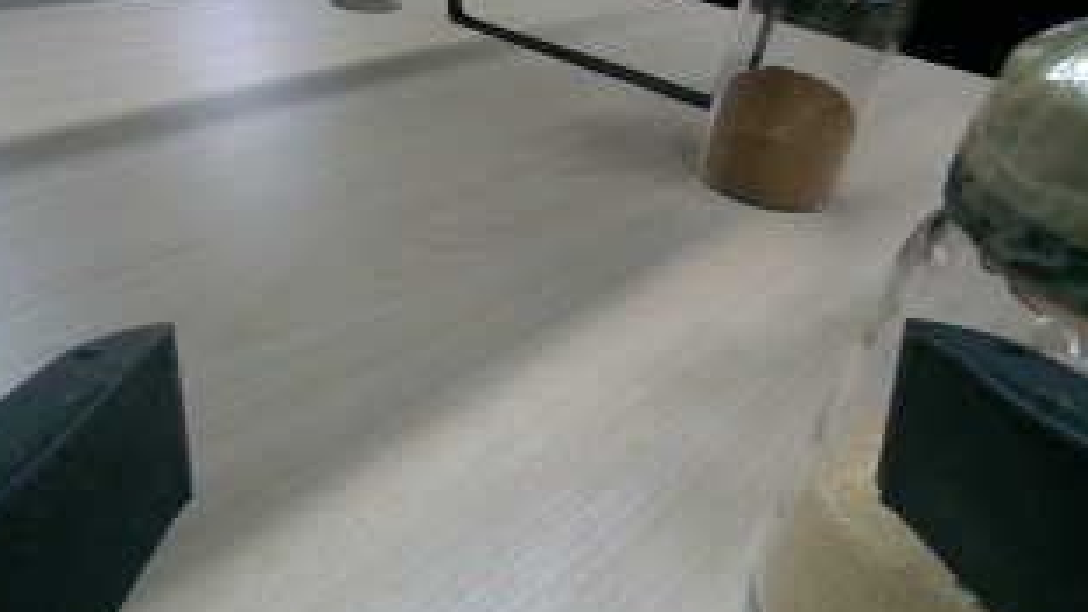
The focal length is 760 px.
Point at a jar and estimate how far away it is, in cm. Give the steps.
Pixel: (823, 8)
Edges: (731, 26), (883, 69)
Size in pixels = sqrt((883 - 731)^2 + (69 - 26)^2) = 158 px
True size: about 5.6 cm
Depth = focal length * true size / size in pixels = 760 * 5.6 / 158 = 26.9 cm
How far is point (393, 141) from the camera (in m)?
0.325
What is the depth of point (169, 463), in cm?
8.0
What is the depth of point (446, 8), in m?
0.531
